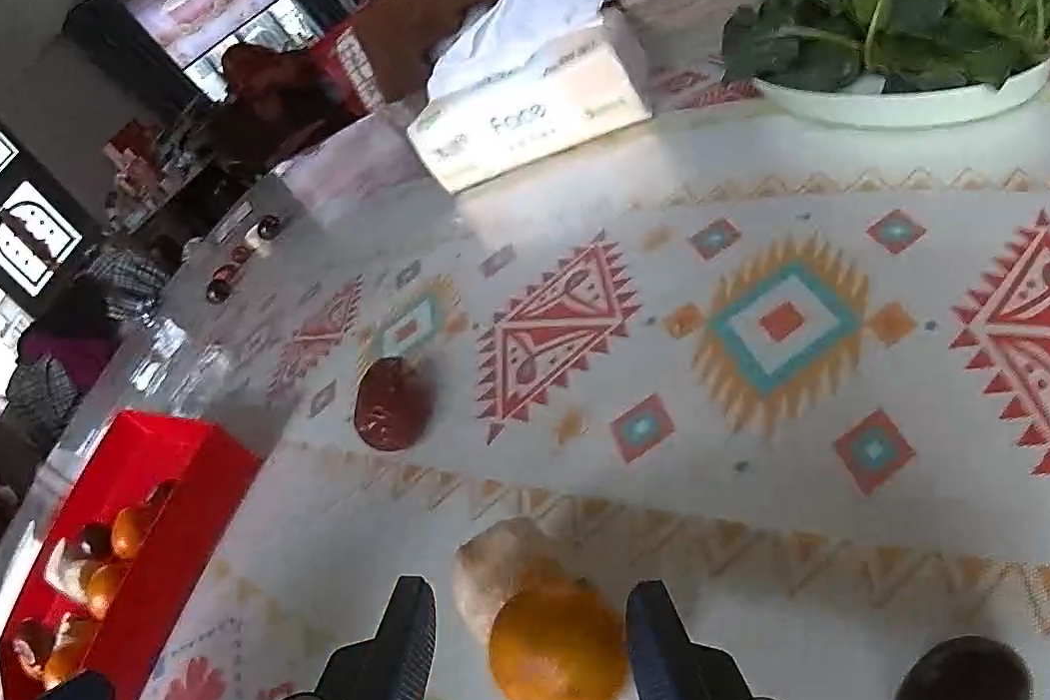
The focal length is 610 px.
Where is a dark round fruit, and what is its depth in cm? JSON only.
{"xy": [963, 691], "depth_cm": 8.0}
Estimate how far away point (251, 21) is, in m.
4.700
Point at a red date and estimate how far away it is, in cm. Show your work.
Position in the image: (392, 400)
Opposite edges: (355, 397), (432, 411)
Size in the image = √((432 - 355)² + (411 - 397)²) = 78 px
Real size ≈ 3.1 cm
Distance = focal length × real size / size in the image = 610 × 3.1 / 78 = 24.2 cm
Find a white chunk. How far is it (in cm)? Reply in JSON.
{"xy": [499, 568], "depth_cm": 14.5}
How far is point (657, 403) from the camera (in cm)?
18.6
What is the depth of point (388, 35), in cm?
82.0
